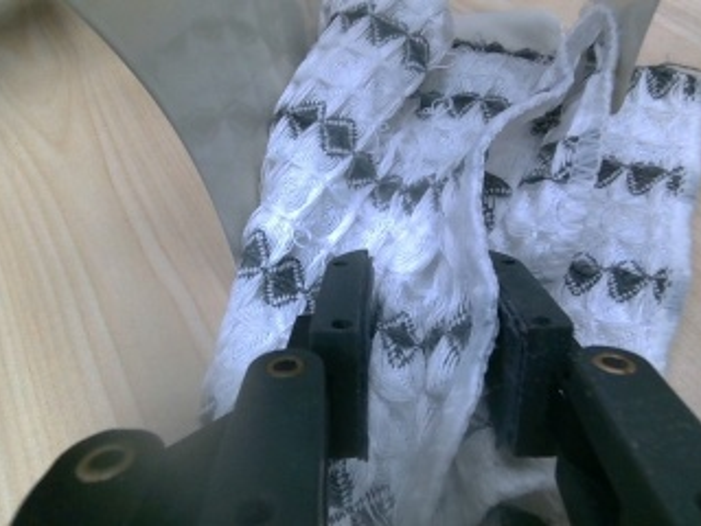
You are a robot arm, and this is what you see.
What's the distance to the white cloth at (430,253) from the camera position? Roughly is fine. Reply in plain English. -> About 11 cm.
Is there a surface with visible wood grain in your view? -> Yes, a light surface with wood grain is visible.
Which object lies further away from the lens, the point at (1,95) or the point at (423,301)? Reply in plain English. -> The point at (1,95), it's more distant.
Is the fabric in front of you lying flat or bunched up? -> The fabric is bunched up and creased.
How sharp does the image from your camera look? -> The image is somewhat soft and grainy, with little fine detail.
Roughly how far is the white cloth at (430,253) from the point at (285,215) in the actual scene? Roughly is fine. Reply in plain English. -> Close to 4 cm.
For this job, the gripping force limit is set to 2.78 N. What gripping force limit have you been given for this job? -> The gripping force limit is 2.78 N.
